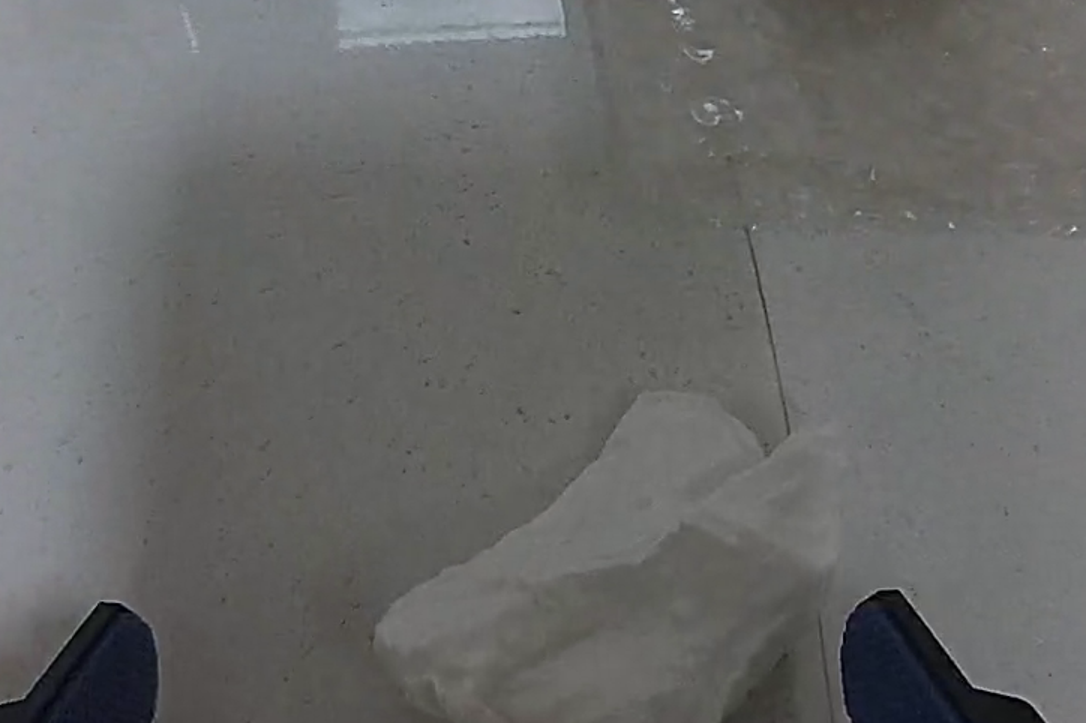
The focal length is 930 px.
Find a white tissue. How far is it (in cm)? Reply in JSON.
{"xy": [609, 629], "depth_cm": 11.8}
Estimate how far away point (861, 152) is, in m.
0.16
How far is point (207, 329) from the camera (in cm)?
14.1
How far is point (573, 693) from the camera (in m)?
0.12
